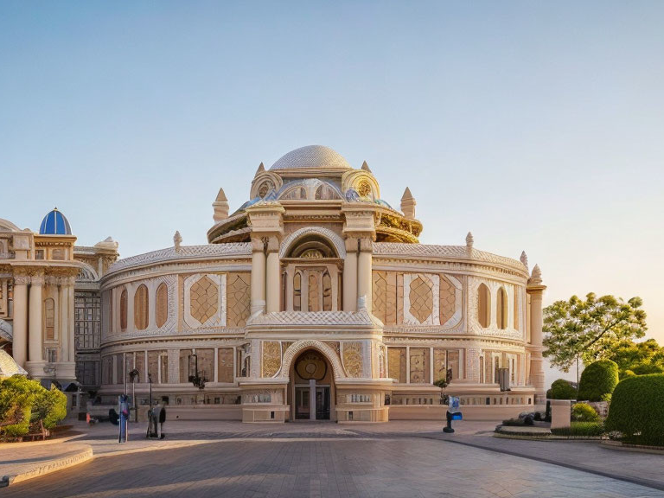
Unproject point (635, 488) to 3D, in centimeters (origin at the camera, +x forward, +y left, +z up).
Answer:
(2040, -702, -555)

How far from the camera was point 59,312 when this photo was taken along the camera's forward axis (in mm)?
59877

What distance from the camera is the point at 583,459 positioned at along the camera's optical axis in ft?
90.0

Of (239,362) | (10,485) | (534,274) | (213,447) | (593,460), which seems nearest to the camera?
(10,485)

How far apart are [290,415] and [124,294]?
1995 cm

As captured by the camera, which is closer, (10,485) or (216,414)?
(10,485)

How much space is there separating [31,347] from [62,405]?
65.5 ft

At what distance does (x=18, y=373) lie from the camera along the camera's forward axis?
156ft

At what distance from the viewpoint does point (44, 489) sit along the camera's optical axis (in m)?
20.5

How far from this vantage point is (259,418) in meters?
48.7

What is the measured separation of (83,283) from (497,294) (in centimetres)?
3169

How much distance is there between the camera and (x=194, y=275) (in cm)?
6070

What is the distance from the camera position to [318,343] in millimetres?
49713

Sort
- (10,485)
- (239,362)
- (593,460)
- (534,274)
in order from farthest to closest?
1. (534,274)
2. (239,362)
3. (593,460)
4. (10,485)

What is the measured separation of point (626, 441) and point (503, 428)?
34.3 feet

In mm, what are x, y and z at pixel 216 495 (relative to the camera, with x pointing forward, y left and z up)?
(19128, 2517, -5383)

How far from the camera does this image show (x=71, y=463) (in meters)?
26.1

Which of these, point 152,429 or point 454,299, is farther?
point 454,299

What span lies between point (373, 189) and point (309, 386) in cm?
1887

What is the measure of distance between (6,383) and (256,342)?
17.0 meters

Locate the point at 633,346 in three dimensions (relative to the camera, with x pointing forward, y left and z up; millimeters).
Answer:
(74494, -25438, -8215)

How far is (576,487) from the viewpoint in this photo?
20757 mm

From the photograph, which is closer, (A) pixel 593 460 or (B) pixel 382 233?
(A) pixel 593 460
